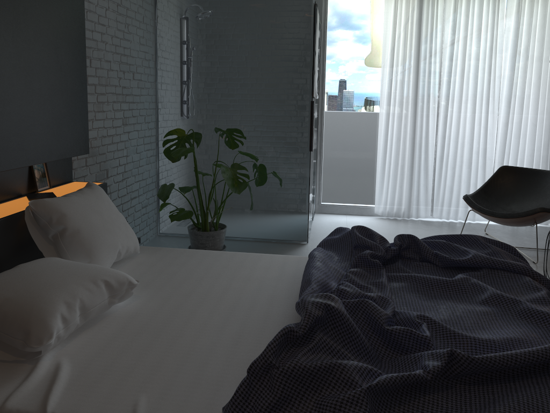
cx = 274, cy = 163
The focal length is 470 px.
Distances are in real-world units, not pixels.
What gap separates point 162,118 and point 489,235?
332 centimetres

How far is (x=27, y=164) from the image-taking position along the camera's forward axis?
2.24 m

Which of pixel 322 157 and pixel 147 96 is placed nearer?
pixel 147 96

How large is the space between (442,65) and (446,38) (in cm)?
28

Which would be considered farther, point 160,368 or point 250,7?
point 250,7

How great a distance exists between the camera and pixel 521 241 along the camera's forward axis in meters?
4.48

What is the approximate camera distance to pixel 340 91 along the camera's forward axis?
5.28 m

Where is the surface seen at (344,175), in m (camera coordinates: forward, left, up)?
(5.39, -0.78, -0.12)

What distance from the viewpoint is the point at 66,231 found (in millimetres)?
2064

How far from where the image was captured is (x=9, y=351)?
154cm

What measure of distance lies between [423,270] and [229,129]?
2026 mm

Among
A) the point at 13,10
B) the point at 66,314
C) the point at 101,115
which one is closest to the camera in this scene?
the point at 66,314

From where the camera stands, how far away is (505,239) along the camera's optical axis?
454cm

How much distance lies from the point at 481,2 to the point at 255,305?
423 centimetres

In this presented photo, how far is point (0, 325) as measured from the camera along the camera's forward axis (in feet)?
4.98

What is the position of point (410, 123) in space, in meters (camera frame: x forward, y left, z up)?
(5.14, -1.46, 0.44)

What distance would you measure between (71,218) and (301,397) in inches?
53.4

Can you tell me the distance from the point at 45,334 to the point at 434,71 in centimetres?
450

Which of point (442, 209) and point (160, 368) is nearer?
point (160, 368)

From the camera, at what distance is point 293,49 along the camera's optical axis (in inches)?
160

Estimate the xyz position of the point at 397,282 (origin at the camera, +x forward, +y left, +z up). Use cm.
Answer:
(198, -51, -49)

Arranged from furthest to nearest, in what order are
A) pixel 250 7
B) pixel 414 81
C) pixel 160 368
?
pixel 414 81 > pixel 250 7 > pixel 160 368

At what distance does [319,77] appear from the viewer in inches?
205
